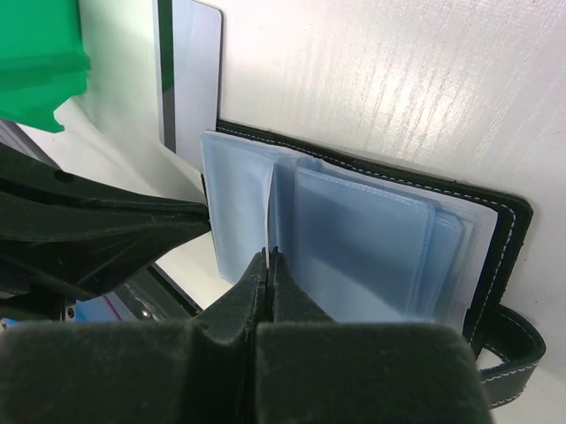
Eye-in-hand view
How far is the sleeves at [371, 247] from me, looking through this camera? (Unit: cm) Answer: 13.5 cm
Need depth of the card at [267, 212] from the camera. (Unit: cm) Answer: 15.9 cm
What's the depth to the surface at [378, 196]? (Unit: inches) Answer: 4.9 in
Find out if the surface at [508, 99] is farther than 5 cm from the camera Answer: Yes
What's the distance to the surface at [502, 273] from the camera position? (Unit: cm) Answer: 11.1 cm
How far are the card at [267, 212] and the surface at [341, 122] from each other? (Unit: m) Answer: 0.053 m
